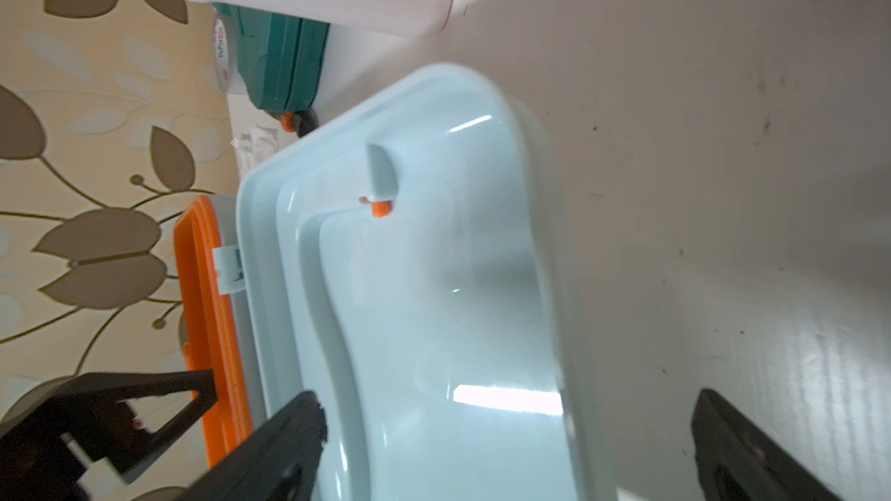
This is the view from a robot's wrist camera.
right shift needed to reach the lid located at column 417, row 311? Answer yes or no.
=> No
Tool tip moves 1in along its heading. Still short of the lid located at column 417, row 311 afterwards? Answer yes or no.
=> Yes
